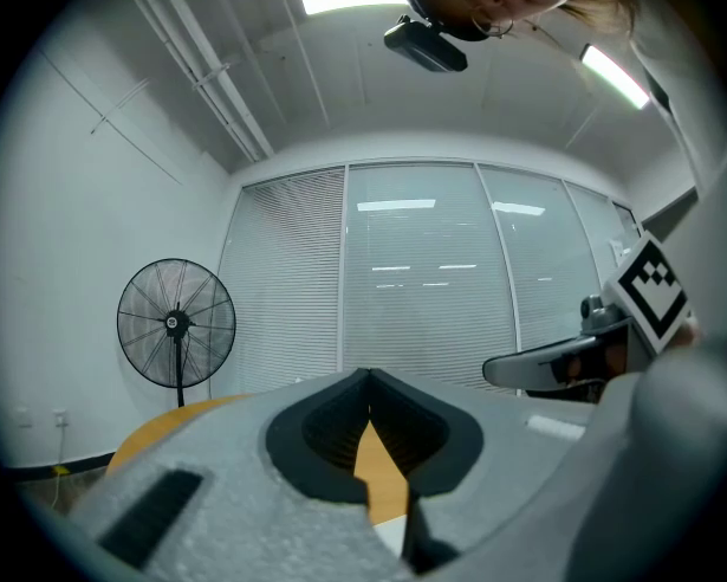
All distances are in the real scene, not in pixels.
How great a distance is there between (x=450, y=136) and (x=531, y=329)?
1791 millimetres

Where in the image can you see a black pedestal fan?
(174,327)

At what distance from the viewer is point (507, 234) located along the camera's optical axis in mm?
1026

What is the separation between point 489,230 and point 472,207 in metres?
0.211

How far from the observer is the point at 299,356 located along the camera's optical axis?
1.033 m

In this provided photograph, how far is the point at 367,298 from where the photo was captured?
106.3cm

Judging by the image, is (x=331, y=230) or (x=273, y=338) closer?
(x=273, y=338)

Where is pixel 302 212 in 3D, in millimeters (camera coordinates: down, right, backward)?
(-596, -471, -1251)

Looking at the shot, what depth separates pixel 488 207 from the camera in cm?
108.5

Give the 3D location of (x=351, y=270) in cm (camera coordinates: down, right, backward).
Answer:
(-13.0, -7.4, -111.0)

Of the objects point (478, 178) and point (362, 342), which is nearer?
point (362, 342)

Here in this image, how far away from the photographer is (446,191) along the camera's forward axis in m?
1.151

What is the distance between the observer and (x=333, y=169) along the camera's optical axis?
131.6cm

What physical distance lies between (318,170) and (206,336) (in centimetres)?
152.1

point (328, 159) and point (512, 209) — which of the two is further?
point (328, 159)

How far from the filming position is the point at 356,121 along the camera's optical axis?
4.655 ft

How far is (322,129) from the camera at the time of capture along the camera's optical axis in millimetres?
1450

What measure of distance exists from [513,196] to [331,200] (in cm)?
148.0
